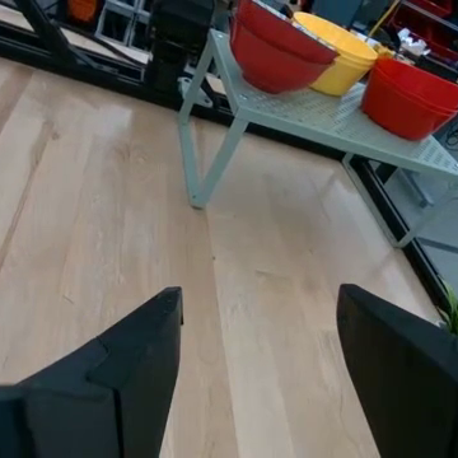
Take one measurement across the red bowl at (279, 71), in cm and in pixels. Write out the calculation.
Physical size ≈ 9.1 cm
Edges: (231, 46), (311, 83)
Size in pixels = √((311 - 231)² + (83 - 46)²) = 88 px
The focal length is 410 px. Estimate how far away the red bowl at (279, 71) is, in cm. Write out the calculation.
Depth = focal length × physical size / size in pixels = 410 × 9.1 / 88 = 42.4 cm
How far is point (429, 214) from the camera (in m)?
0.558
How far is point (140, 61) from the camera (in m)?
0.664
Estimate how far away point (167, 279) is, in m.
0.380
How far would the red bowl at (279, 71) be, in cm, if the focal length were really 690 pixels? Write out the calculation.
Depth = focal length × physical size / size in pixels = 690 × 9.1 / 88 = 71.4 cm
